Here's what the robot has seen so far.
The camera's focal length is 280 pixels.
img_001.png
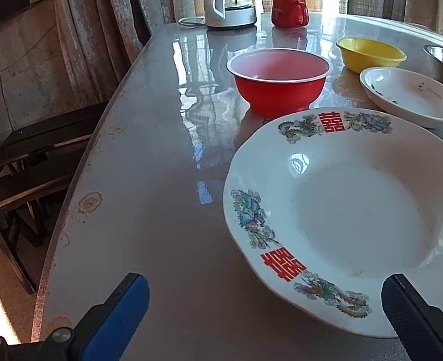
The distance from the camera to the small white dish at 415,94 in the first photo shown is 312 mm.
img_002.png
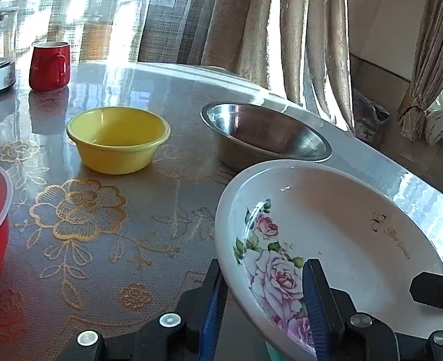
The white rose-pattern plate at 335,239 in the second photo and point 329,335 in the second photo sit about 104 mm from each other.
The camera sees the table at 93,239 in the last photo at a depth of 204 mm.
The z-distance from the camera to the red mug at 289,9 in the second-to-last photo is 562 mm.
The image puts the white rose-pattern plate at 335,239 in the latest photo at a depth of 162 mm.
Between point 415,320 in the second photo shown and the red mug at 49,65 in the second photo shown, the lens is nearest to point 415,320 in the second photo shown.
